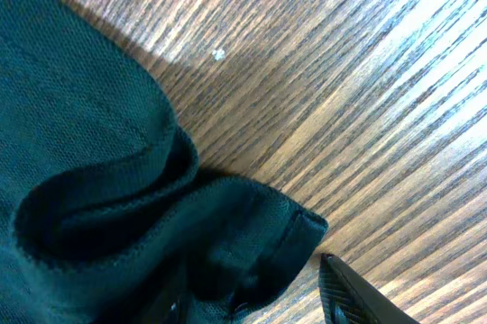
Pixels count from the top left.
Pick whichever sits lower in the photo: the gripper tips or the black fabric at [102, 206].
The gripper tips.
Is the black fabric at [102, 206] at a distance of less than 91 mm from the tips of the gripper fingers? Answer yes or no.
Yes.
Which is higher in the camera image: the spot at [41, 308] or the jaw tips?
The jaw tips.
